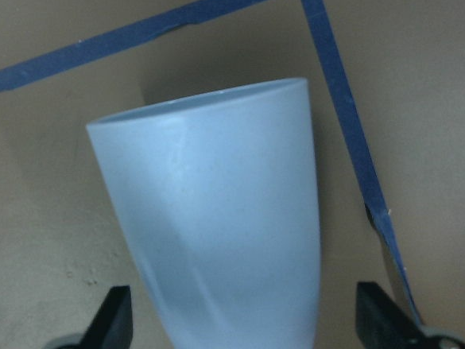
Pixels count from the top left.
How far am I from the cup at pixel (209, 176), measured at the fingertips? 7.6 cm
